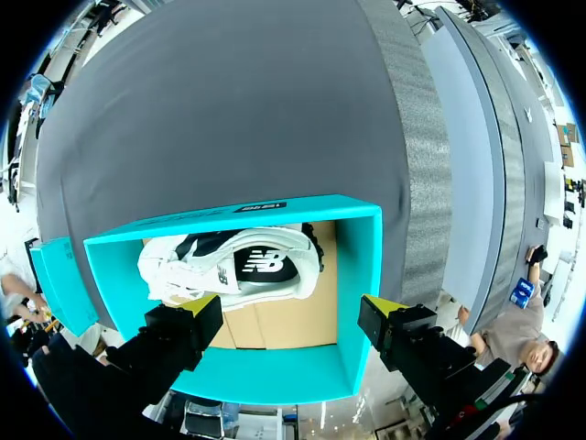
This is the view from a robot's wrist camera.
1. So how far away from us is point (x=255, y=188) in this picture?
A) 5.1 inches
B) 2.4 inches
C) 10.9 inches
C)
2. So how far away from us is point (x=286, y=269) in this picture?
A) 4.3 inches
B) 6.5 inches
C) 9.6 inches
C)
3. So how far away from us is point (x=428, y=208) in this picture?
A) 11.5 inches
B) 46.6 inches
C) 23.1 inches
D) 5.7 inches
A)
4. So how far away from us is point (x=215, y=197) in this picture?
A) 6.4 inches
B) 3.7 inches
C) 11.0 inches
C)
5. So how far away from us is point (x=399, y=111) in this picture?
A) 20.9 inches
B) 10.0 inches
B)
